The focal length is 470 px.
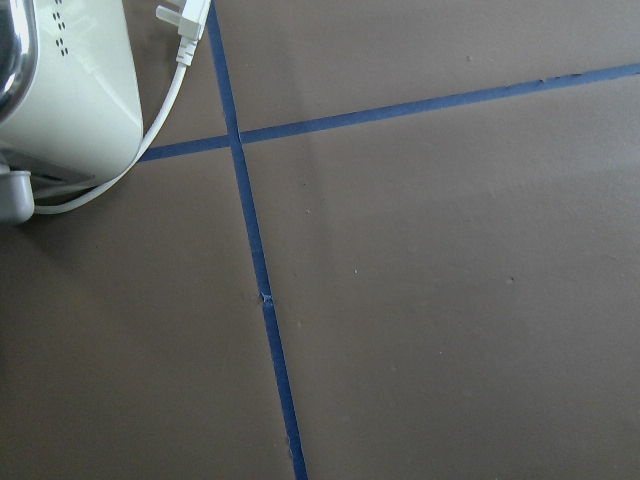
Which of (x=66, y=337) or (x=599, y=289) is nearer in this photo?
(x=66, y=337)

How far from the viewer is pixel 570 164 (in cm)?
39.6

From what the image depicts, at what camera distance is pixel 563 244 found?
395 mm

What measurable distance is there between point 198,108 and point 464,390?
31.9 cm

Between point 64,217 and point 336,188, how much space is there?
21.8 cm

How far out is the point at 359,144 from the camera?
38.4 cm

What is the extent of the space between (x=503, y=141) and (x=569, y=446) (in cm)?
26.5

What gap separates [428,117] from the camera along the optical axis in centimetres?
38.9

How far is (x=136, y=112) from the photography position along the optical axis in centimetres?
34.6

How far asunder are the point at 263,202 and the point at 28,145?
0.18 meters

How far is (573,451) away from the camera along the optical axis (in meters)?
0.39

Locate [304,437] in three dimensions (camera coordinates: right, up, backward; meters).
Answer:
(-0.013, -0.159, -0.379)

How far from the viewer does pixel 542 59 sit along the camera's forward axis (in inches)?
15.55

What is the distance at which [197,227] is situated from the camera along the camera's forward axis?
1.230 ft

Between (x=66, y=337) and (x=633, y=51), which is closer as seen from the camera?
(x=66, y=337)

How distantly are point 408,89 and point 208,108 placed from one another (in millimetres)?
165

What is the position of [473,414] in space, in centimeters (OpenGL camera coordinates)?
(12.8, -14.3, -38.8)

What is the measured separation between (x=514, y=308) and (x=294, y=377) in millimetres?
193

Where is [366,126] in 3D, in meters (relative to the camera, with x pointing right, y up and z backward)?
(0.038, 0.096, -0.385)

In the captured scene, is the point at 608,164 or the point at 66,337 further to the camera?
the point at 608,164

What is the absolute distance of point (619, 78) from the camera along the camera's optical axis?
40.0 centimetres
